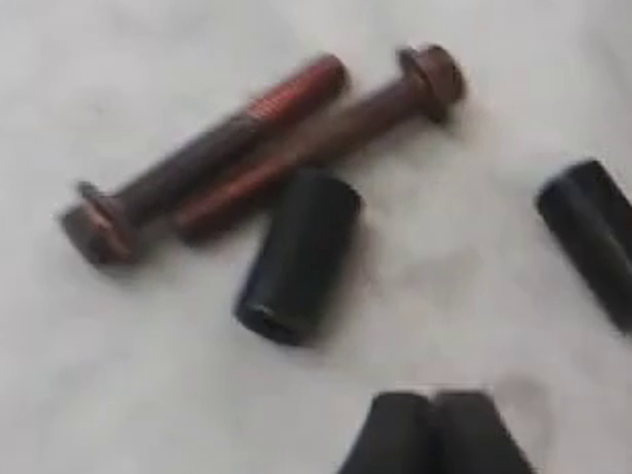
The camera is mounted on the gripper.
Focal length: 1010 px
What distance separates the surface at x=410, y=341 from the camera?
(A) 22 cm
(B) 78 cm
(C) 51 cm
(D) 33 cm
A
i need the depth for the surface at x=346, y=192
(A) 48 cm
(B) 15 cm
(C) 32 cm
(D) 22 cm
D
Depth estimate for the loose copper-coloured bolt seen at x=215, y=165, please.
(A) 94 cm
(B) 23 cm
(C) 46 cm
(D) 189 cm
B
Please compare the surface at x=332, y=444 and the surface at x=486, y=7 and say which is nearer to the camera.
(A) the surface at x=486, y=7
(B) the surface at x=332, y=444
B
